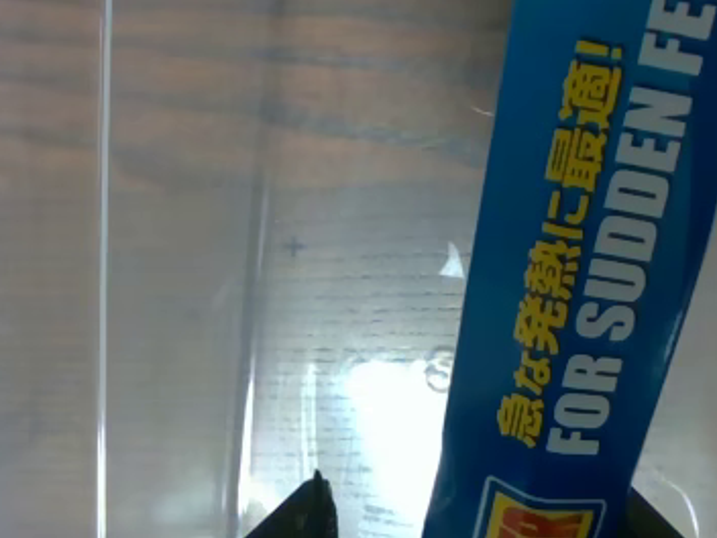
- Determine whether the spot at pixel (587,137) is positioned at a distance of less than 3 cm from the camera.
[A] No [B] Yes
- A
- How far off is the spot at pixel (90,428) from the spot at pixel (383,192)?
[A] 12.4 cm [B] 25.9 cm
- A
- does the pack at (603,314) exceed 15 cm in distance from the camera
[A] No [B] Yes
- A
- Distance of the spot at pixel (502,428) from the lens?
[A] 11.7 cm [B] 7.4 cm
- B
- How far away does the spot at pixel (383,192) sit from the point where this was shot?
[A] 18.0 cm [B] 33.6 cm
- A
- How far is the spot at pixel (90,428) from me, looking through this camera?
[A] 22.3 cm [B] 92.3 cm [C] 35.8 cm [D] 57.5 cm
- A
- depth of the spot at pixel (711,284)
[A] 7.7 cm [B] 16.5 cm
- B
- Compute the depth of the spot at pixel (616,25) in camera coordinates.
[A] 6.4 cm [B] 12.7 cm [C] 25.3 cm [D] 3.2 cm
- A
